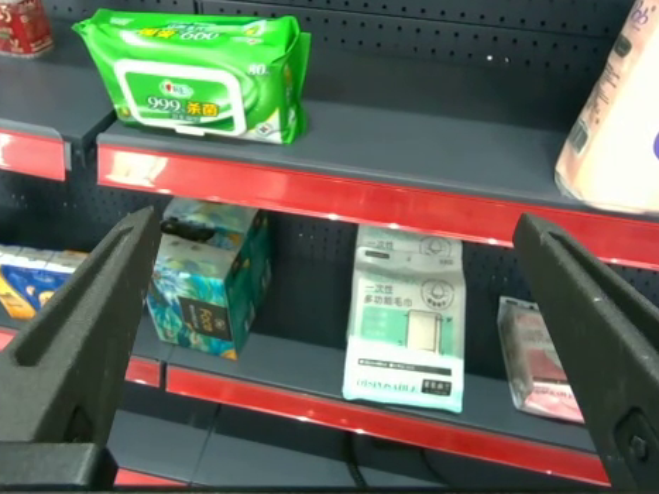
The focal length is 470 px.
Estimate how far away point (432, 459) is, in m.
0.905
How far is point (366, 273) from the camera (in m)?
0.688
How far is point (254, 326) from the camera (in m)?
0.731
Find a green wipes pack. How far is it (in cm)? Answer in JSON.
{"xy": [194, 69], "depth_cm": 37.7}
